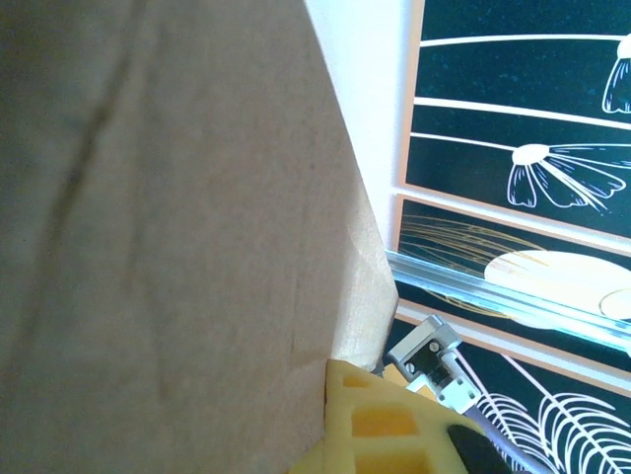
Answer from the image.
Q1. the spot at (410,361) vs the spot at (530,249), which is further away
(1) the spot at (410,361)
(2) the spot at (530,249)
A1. (2) the spot at (530,249)

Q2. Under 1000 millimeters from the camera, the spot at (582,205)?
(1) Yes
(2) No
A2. (1) Yes

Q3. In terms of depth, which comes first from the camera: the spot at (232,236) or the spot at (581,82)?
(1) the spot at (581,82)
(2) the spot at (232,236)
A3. (2) the spot at (232,236)

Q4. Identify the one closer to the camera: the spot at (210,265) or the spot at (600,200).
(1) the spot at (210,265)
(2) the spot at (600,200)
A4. (1) the spot at (210,265)

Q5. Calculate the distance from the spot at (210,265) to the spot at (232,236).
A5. 6 millimeters

